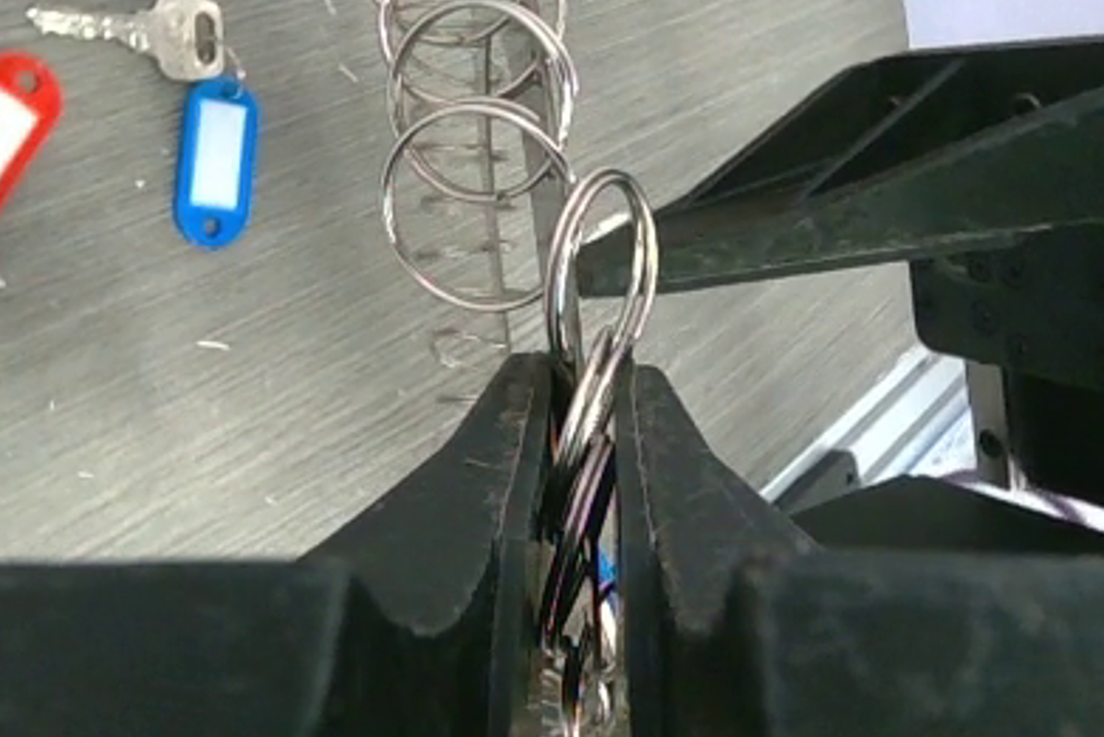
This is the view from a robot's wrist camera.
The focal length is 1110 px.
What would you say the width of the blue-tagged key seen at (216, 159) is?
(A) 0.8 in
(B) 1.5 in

(A)

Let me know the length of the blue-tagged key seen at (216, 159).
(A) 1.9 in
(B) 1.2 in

(A)

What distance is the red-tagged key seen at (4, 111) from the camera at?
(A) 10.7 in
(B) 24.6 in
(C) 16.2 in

(A)

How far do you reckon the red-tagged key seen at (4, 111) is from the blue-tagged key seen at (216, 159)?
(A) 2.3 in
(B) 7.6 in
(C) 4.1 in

(A)

